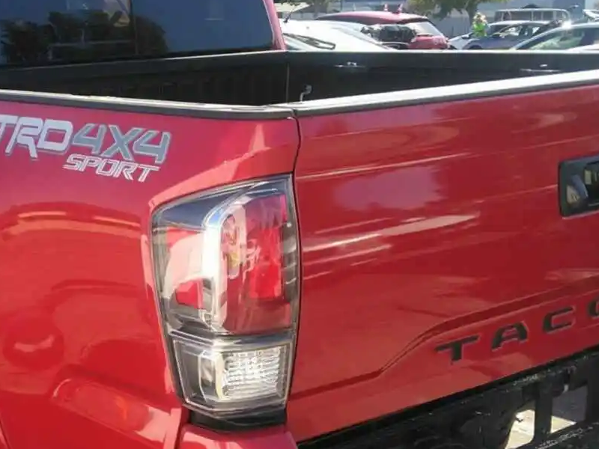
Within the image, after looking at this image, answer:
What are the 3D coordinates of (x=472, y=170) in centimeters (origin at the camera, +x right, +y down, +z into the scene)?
(36, -11, 223)

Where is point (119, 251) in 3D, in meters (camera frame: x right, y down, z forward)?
(-0.35, 0.05, 2.03)

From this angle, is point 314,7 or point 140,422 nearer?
point 140,422

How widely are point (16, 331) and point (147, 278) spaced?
1.59 ft

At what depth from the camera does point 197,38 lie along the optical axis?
4127 millimetres

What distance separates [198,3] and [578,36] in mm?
11870

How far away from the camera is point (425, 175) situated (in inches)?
84.5

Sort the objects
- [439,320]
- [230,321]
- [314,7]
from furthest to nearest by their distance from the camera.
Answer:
1. [314,7]
2. [439,320]
3. [230,321]

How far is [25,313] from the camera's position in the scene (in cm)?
226

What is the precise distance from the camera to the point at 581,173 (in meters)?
2.48

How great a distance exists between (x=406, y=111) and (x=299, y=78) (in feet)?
6.90

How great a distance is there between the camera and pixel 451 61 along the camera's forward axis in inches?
151

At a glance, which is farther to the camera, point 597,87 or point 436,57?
point 436,57

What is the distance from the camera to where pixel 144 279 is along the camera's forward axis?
78.3 inches

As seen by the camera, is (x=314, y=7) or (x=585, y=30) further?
(x=314, y=7)

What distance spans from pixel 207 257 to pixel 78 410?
53 cm

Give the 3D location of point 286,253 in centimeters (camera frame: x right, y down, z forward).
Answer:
(-3, 5, 192)

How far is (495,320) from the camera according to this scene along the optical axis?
7.82ft

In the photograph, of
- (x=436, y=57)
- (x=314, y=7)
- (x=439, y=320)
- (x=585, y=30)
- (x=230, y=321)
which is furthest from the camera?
(x=314, y=7)

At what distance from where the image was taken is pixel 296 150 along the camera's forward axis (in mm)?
1915

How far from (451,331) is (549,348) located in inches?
14.3

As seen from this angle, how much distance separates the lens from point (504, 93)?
228cm

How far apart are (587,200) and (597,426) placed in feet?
2.33
